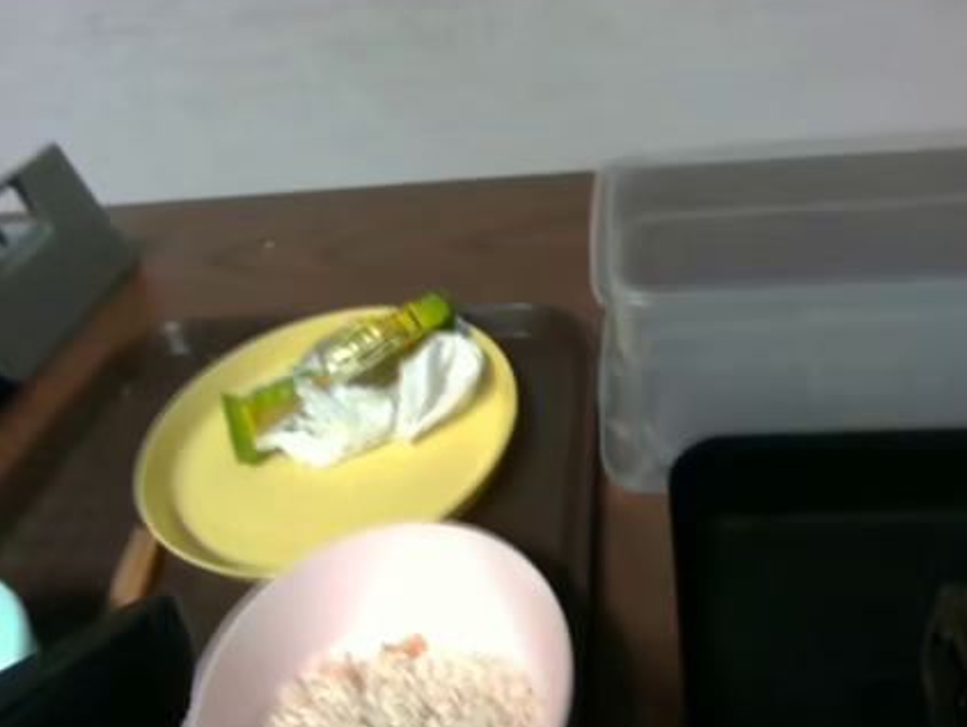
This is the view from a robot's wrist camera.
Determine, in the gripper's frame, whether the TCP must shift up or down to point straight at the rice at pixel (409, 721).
Down
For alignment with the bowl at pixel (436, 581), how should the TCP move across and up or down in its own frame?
Left 4.1cm and down 11.4cm
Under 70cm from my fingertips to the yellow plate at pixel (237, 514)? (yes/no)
Yes
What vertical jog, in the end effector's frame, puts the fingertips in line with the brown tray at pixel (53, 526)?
Down 14.3cm
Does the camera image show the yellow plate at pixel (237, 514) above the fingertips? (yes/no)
Yes
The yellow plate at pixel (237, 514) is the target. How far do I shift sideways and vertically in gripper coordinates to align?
Left 14.5cm and down 13.0cm
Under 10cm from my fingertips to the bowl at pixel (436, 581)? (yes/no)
No
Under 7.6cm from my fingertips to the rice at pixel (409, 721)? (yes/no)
No
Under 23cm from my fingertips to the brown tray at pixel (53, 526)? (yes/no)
No
